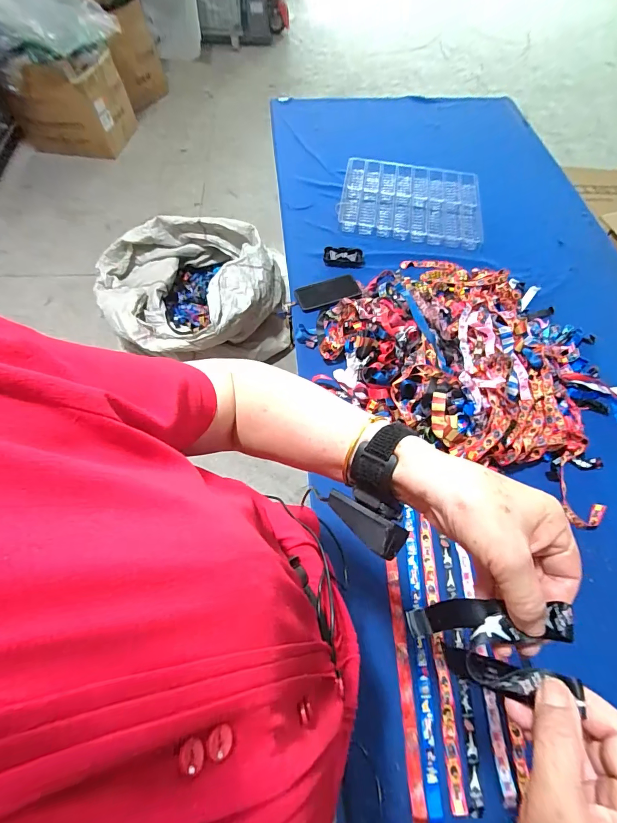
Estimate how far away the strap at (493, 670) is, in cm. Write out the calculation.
Endpoints: (408, 627), (573, 637)
Physical span ≈ 12.1 cm
Apparent span = sqrt((573 - 408)^2 + (637 - 627)^2) = 165 px
Focal length ≈ 380 px
Distance = focal length * physical span / apparent span = 380 * 12.1 / 165 = 27.9 cm
